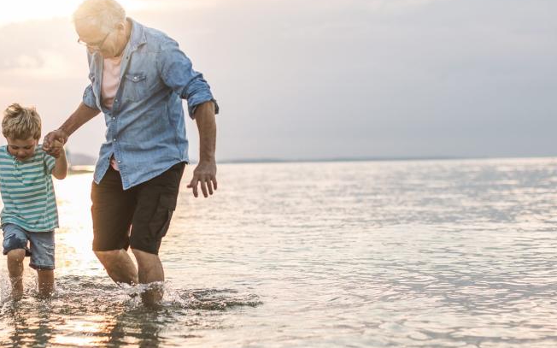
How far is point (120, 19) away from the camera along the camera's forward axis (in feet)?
16.7

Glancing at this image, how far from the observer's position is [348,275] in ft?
26.0

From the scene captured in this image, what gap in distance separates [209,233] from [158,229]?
8.51m

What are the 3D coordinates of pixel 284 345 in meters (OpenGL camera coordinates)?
(0.04, -1.03, -4.58)

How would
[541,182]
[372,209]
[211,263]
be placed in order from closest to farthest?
1. [211,263]
2. [372,209]
3. [541,182]

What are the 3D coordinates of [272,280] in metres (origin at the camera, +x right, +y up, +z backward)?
(-0.06, -1.07, -7.65)

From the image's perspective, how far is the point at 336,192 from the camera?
1376 inches

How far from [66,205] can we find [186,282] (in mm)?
18564

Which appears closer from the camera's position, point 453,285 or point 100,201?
point 100,201

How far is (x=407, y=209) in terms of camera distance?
20254mm

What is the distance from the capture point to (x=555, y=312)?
18.1 feet

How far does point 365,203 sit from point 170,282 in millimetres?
16906

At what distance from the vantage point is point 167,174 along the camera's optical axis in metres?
5.26

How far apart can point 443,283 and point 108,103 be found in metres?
3.59

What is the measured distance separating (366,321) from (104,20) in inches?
106

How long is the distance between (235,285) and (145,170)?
8.34 ft

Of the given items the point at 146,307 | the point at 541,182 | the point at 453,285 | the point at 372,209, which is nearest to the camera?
the point at 146,307

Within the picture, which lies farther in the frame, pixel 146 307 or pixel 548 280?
pixel 548 280

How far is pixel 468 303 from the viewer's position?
6014 millimetres

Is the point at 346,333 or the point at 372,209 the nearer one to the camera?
the point at 346,333

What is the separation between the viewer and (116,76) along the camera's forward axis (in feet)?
17.3

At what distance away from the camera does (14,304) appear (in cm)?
601

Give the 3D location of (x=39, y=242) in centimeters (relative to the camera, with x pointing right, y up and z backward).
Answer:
(-186, -53, -596)
